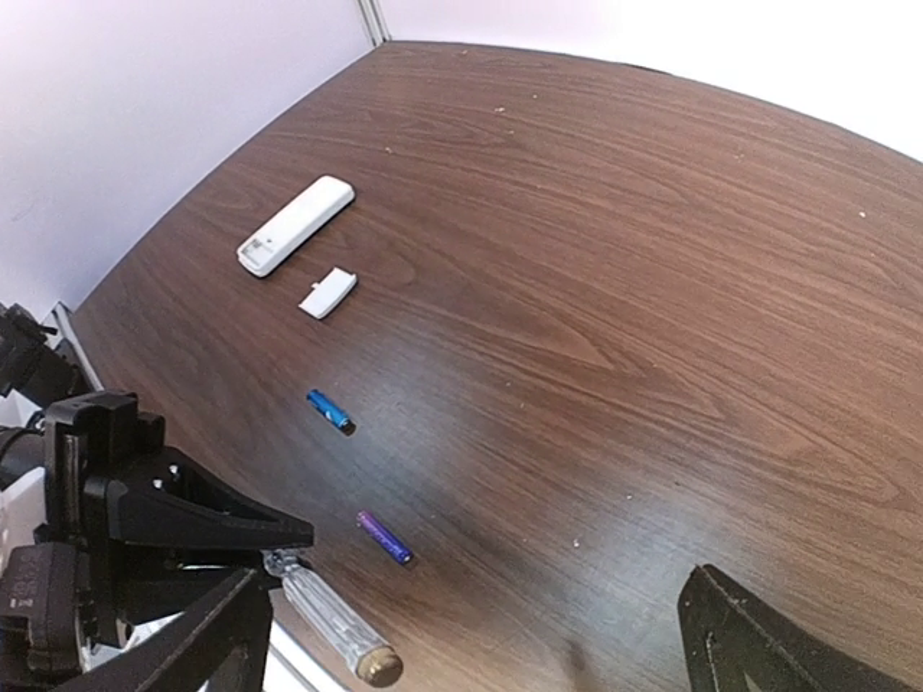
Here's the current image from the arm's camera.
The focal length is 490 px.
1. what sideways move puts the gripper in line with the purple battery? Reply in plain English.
5.3 cm to the left, roughly.
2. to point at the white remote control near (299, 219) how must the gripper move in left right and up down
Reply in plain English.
Jog 17.3 cm to the left and 1.5 cm up.
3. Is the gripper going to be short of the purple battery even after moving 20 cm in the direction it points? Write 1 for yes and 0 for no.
0
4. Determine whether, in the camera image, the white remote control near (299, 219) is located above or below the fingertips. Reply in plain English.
The white remote control near (299, 219) appears above the fingertips in the camera image.
